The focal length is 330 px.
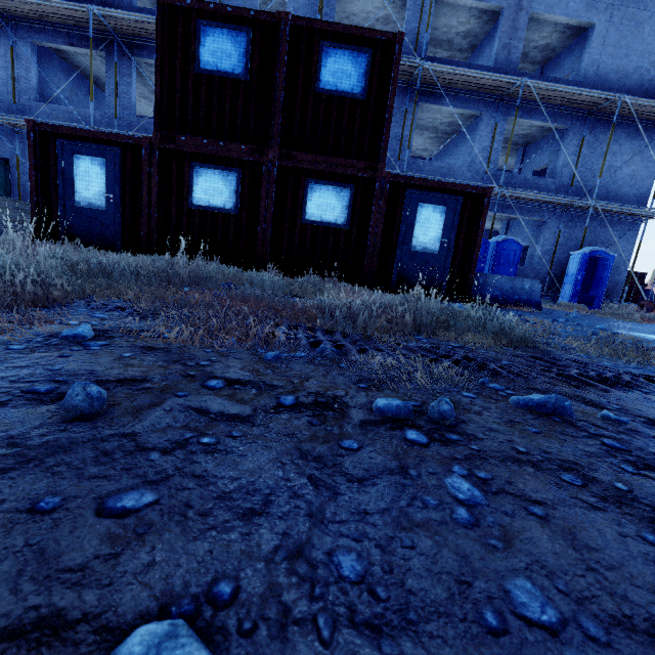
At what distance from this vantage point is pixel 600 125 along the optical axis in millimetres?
14586

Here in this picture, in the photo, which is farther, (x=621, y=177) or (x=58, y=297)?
(x=621, y=177)

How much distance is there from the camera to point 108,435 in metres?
0.90

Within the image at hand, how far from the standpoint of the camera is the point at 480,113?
14133 mm

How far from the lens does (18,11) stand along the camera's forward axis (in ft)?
40.7

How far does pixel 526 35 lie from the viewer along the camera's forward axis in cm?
1558

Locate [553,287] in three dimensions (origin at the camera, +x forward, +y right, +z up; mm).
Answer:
(15977, 11009, 1972)

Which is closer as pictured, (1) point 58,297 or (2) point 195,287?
(1) point 58,297

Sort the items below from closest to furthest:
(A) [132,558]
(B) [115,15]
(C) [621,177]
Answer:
(A) [132,558] → (B) [115,15] → (C) [621,177]

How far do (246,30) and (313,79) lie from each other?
1589 millimetres

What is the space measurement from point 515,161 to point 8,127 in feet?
81.4

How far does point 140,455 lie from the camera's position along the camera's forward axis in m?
0.84

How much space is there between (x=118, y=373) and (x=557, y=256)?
62.2 ft

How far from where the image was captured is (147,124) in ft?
45.6

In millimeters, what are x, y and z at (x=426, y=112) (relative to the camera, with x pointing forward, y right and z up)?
(15859, 4783, 10432)

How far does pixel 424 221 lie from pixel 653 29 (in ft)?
55.2

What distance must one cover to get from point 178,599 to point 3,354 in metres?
1.44

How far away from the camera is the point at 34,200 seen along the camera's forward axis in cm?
694

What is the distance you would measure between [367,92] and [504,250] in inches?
339

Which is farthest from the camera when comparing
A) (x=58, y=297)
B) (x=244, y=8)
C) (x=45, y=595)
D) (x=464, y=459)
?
(x=244, y=8)

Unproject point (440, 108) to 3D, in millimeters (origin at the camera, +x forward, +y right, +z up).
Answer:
(14438, 4985, 9633)

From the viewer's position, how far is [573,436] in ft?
4.17

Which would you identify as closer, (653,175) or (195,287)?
(195,287)
